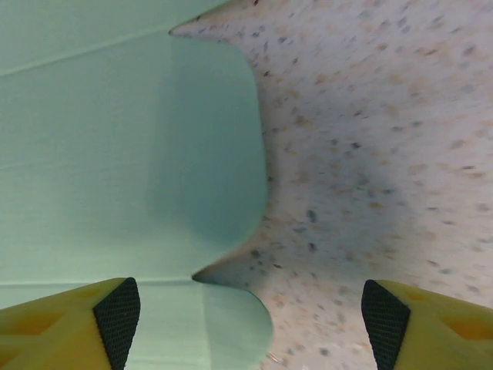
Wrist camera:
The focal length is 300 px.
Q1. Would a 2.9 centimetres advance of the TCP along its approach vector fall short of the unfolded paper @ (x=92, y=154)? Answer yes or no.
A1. yes

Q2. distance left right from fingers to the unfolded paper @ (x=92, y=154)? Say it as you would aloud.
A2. seven centimetres left

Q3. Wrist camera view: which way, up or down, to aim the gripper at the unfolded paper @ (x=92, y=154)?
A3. up

